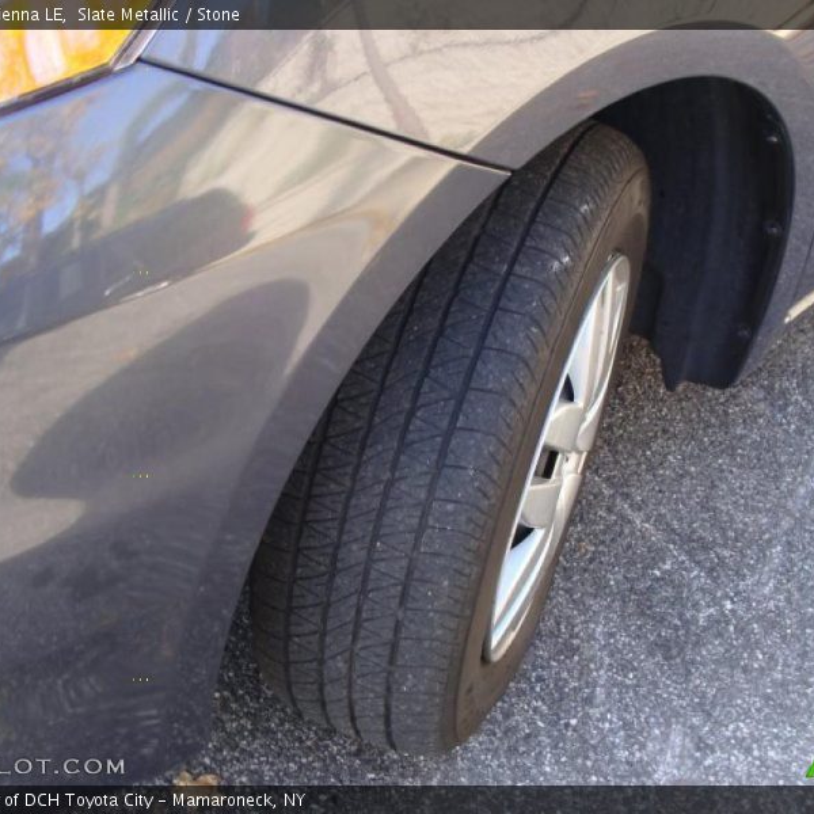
Tell me the distance from the camera to the tire. Say it as you would aloud.

One hundred seventy-six centimetres

The tire width? Say it as you would aloud.

Twenty-five centimetres

How big is the tire along its longest side? Say it as you would aloud.

Sixty-two centimetres

